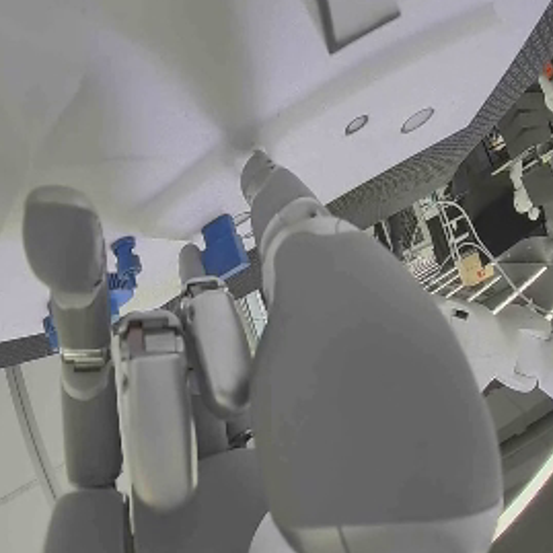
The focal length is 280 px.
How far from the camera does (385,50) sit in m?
0.09

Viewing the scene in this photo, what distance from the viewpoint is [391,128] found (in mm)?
145

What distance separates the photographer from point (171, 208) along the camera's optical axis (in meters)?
0.12

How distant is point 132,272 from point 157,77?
0.319 ft

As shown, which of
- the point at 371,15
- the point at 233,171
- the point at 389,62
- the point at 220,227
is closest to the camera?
the point at 371,15

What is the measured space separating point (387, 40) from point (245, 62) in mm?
56

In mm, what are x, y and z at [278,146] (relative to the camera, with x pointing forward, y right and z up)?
(117, 1, 45)

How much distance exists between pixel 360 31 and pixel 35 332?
0.27 metres

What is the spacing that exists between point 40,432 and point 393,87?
1.02 metres

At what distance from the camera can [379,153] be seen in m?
0.18

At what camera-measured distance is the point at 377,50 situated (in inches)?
3.60

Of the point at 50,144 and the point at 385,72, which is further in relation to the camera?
the point at 385,72

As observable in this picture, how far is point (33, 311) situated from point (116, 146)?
141mm

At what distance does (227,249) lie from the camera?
153mm

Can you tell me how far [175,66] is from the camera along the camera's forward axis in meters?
0.07

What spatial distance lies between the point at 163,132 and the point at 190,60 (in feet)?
0.09

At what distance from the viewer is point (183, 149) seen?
0.10 m

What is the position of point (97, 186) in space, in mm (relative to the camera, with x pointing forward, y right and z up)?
(90, -67, 28)

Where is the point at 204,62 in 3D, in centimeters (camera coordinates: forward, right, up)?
(6.9, -2.0, 4.9)

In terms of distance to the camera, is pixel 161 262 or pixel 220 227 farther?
pixel 161 262

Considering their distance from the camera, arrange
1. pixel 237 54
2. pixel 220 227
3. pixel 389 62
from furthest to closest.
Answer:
pixel 220 227
pixel 389 62
pixel 237 54

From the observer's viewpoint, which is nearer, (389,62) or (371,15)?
(371,15)

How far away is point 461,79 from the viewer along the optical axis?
11.9 centimetres
